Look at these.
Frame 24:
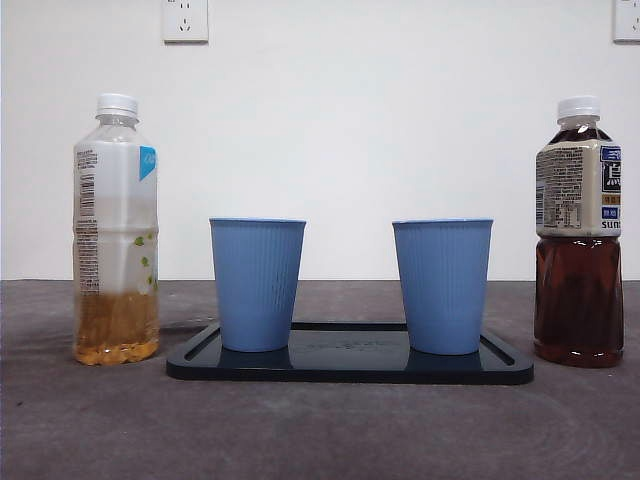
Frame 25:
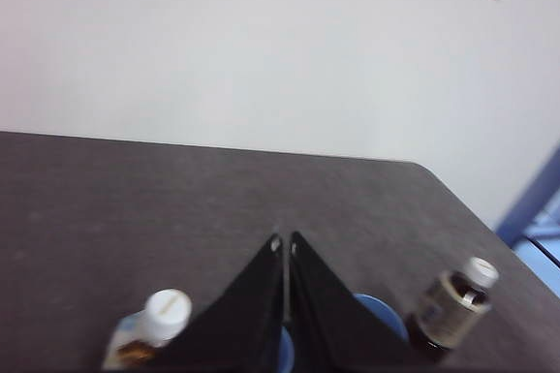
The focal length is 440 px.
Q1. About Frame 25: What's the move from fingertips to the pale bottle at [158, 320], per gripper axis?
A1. The pale bottle at [158, 320] is 0.091 metres to the left, 0.156 metres down and 0.142 metres forward.

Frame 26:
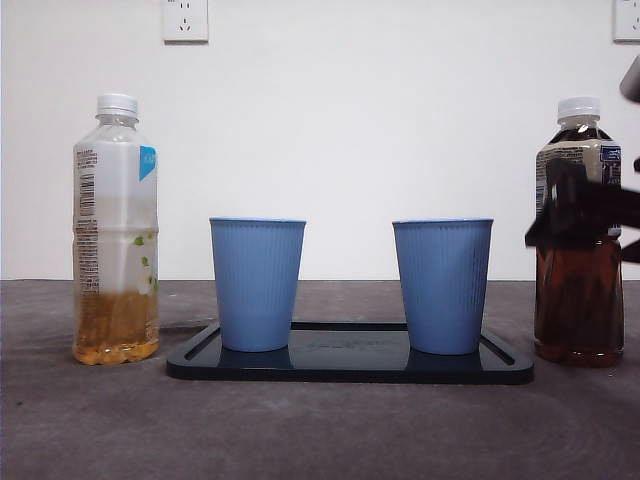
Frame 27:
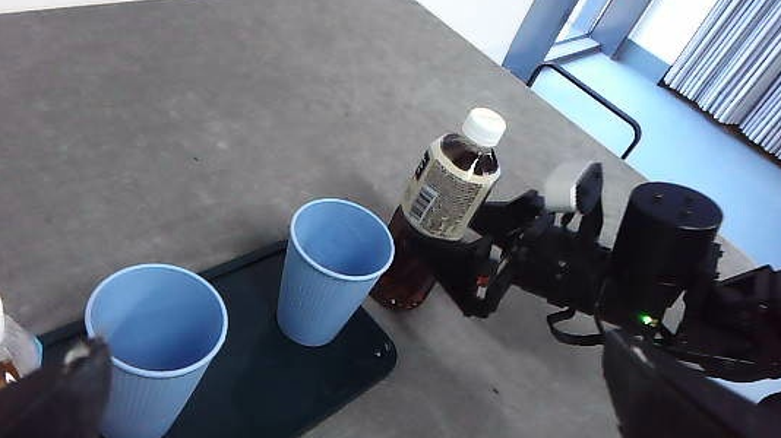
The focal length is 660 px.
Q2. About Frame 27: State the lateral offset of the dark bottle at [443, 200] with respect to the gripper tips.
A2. Estimate: 0.068 metres to the right.

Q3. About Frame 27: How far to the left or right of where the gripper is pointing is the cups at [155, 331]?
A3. Something like 0.141 metres to the left.

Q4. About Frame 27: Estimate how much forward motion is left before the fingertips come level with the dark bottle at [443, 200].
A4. Looks like 0.400 metres.

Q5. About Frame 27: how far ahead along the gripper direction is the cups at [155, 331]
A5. The cups at [155, 331]: 0.290 metres.

